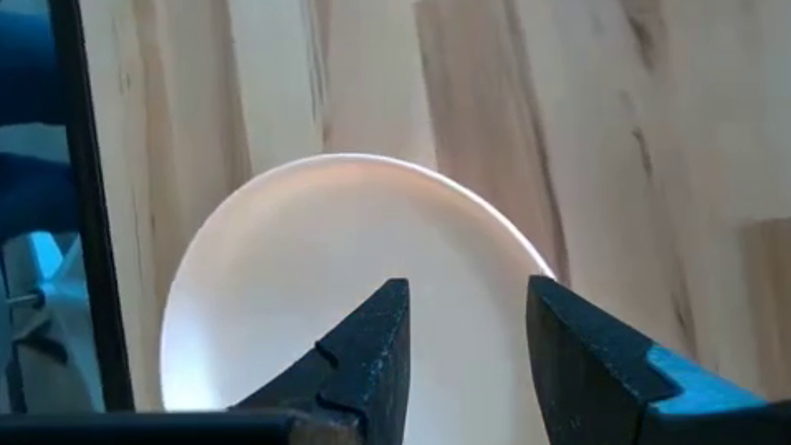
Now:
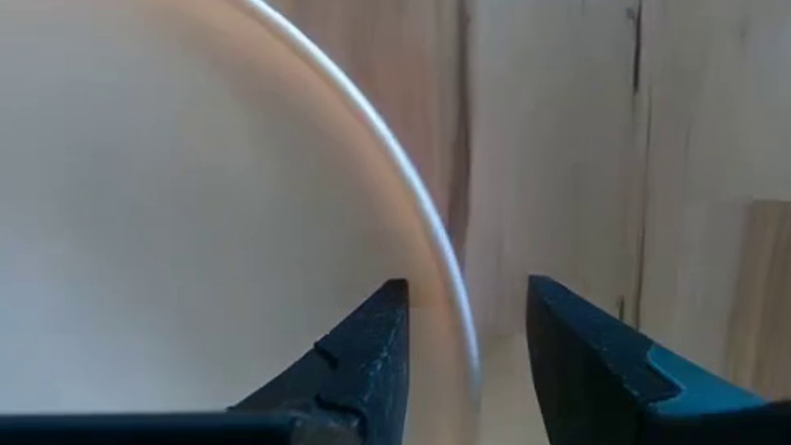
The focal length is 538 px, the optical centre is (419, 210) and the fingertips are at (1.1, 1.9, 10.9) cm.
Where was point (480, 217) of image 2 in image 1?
[577, 270]
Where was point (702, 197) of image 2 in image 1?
[708, 226]
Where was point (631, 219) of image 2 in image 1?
[667, 253]
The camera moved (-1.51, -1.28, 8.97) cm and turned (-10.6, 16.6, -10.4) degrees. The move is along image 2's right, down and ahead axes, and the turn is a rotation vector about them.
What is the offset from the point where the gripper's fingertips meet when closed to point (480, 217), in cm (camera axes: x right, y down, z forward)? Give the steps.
In image 1: (577, 270)
Lens distortion: small
With the camera's turn undone = (577, 270) rotated by (10.6, -16.6, 10.4) degrees = (413, 182)
Disparity in x = 413 - 480 = -67 px
Pixels from centre = 413 - 419 = -6 px
Depth = (focal length · move right - pixels from centre · move ahead) / disparity = (538 · (-1.51) - (-6) · 8.97) / (-67) = (-812.38 - (-53.82)) / (-67) = -758.56 / (-67) = 11.3 cm
Right of the camera = (x - centre x) · depth / focal length = (480 - 419) · 11.3 / 538 = 1.3 cm
Down from the camera = (y - centre y) · depth / focal length = (217 - 210) · 11.3 / 538 = 0.1 cm
Offset = (right, down, depth) - fingertips = (1.3, 0.1, 11.3) - (1.1, 1.9, 10.9) = (0.2, -1.8, 0.4) cm
Is that point where the fingertips would close? maybe
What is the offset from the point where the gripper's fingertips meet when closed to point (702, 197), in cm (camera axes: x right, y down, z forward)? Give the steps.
In image 1: (708, 226)
Lens distortion: small
With the camera's turn undone = (708, 226) rotated by (10.6, -16.6, 10.4) degrees = (533, 163)
Disparity in x = 533 - 702 = -169 px
Pixels from centre = 533 - 419 = 114 px
Depth = (focal length · move right - pixels from centre · move ahead) / disparity = (538 · (-1.51) - 114 · 8.97) / (-169) = (-812.38 - 1022.58) / (-169) = -1834.96 / (-169) = 10.9 cm
Right of the camera = (x - centre x) · depth / focal length = (702 - 419) · 10.9 / 538 = 5.7 cm
Down from the camera = (y - centre y) · depth / focal length = (197 - 210) · 10.9 / 538 = -0.3 cm
Offset = (right, down, depth) - fingertips = (5.7, -0.3, 10.9) - (1.1, 1.9, 10.9) = (4.6, -2.2, 0.0) cm
Is that point where the fingertips would close? no
